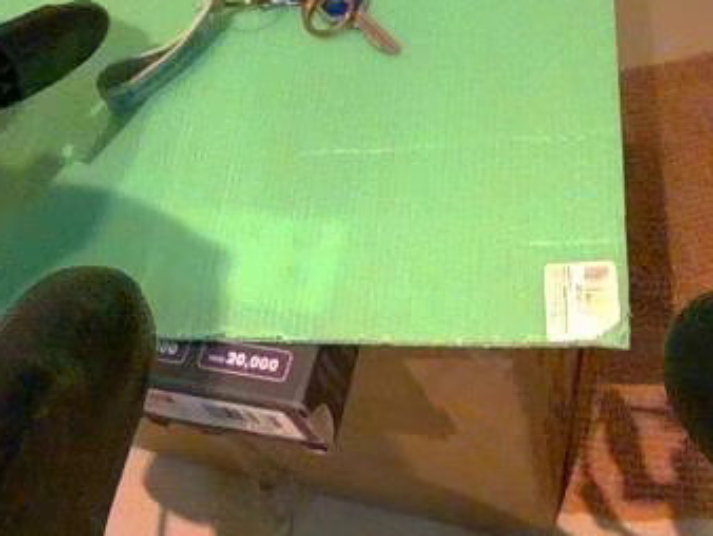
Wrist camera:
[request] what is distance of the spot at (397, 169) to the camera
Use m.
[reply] about 0.316 meters
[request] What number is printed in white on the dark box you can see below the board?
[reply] The number 20,000 is printed on the dark box.
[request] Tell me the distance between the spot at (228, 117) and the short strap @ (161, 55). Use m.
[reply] about 0.047 meters
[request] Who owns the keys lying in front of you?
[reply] I can't tell who owns the keys from this photo.
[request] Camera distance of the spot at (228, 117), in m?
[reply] about 0.344 meters
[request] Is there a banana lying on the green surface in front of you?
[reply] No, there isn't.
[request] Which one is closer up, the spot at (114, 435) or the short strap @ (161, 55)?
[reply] the spot at (114, 435)
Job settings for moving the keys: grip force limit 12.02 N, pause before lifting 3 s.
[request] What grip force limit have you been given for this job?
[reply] My grip force limit for this job is 12.02 N.
